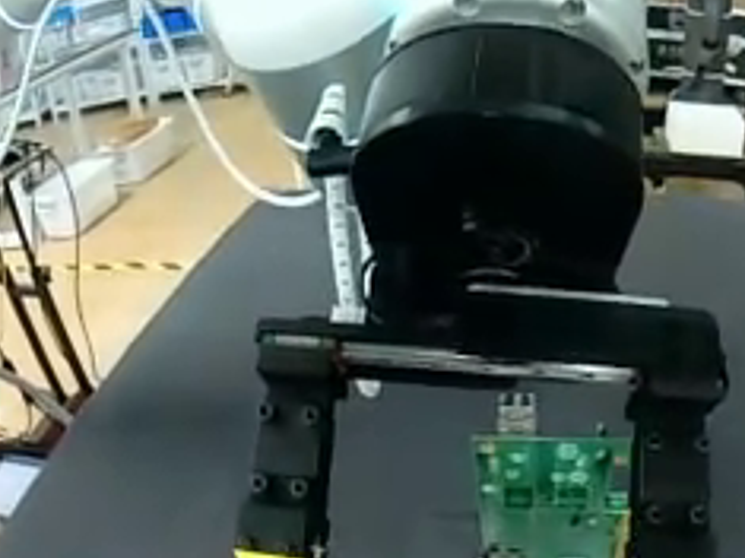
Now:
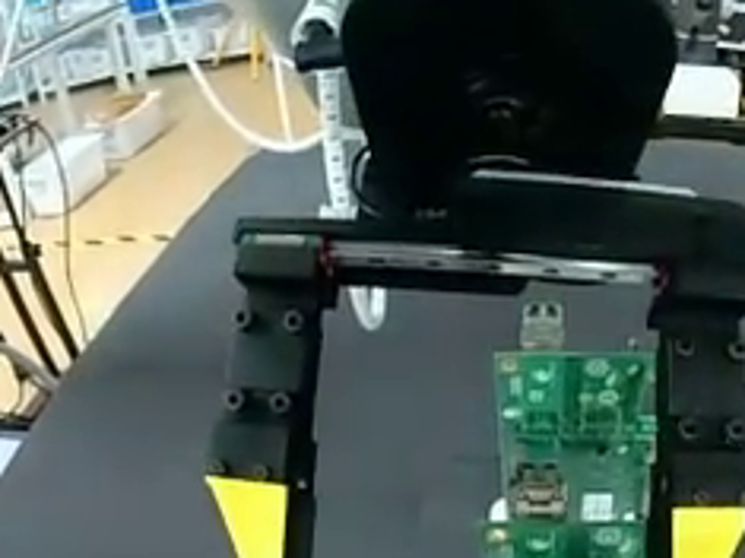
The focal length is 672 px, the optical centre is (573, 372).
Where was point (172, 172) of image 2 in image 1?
[181, 201]
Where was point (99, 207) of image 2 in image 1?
[109, 232]
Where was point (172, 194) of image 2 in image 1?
[181, 225]
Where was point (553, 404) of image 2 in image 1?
[528, 481]
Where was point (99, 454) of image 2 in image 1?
[109, 497]
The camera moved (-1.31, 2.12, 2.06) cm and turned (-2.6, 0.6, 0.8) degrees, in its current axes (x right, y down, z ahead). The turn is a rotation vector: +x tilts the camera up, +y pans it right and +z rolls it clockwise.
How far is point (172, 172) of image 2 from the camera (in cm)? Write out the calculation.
Match in image 1: (181, 201)
Lens distortion: too large to triangulate
Depth ≈ 254.5 cm
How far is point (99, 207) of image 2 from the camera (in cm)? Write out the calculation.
Match in image 1: (109, 232)
Lens distortion: too large to triangulate
Depth ≈ 235.2 cm
